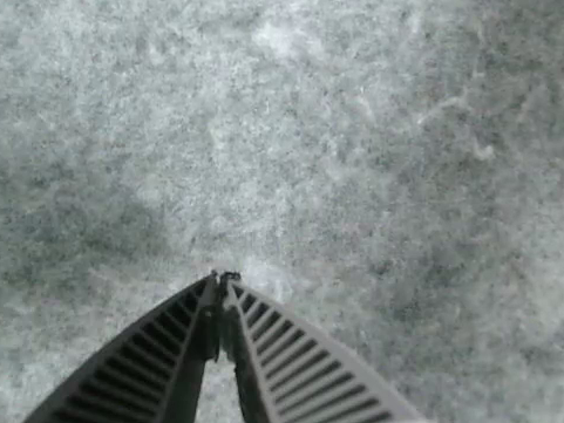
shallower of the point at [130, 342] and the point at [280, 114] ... point at [130, 342]
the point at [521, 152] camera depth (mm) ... 178
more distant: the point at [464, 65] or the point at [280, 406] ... point at [464, 65]
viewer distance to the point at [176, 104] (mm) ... 153
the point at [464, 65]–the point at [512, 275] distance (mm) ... 69
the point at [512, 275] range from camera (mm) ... 173
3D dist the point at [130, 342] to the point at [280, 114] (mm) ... 86
